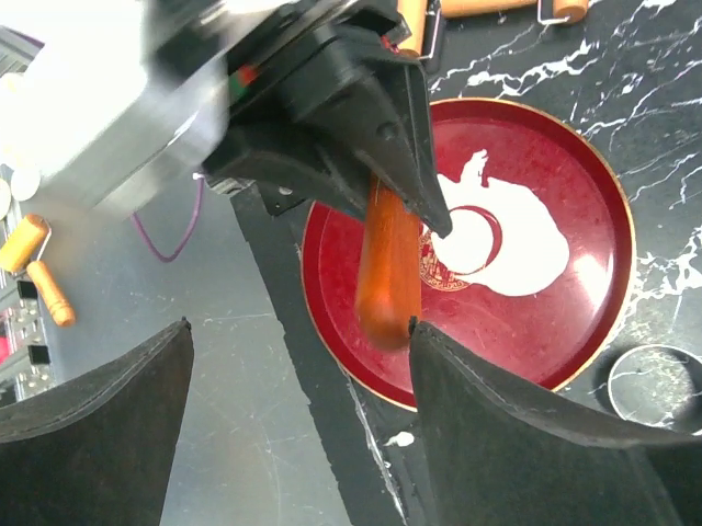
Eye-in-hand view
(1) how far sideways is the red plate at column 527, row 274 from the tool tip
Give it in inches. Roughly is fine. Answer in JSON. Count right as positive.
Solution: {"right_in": 8}
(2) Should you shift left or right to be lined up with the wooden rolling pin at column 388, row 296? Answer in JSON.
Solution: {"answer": "right"}
